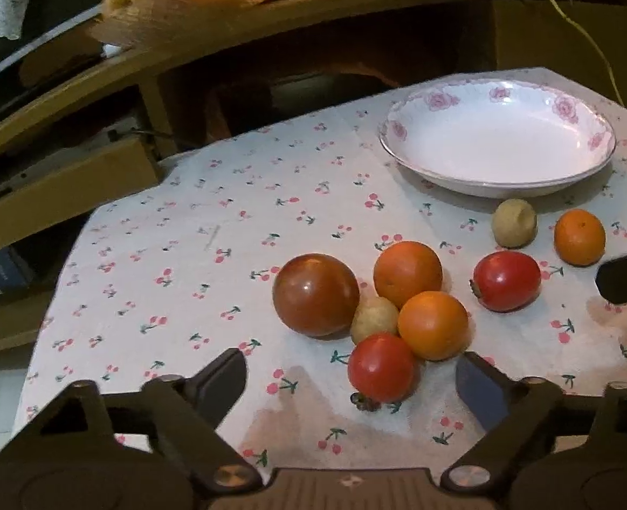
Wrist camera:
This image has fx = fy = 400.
the surface at <608, 325> z-depth: 15.8cm
sensor-to-surface at <120, 58> distance: 34.0cm
the surface at <257, 223> z distance from camera: 29.5cm
d(the surface at <359, 378>, the surface at <257, 223>): 16.7cm
front-most of the surface at <624, 134>, the surface at <359, 378>: the surface at <359, 378>
estimated depth of the surface at <136, 327>: 24.1cm
estimated depth of the surface at <200, 11>: 32.5cm
